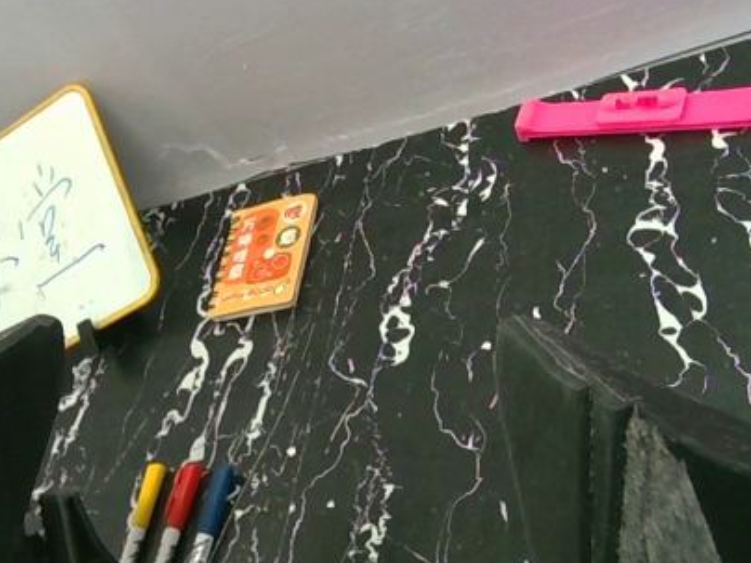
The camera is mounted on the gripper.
<question>which way to slide the yellow cap located at (155,472) so it lines up with the gripper, left or right in the photo?</question>
<answer>Right</answer>
<question>In which horizontal direction in the image should the gripper be moved to increase its clearance from the blue pen cap located at (225,476)?</question>
<answer>Right</answer>
<question>Does a 3.6 inches forward stroke of the gripper carry the fingertips past the yellow cap located at (155,472)? (yes/no)</question>
<answer>No</answer>
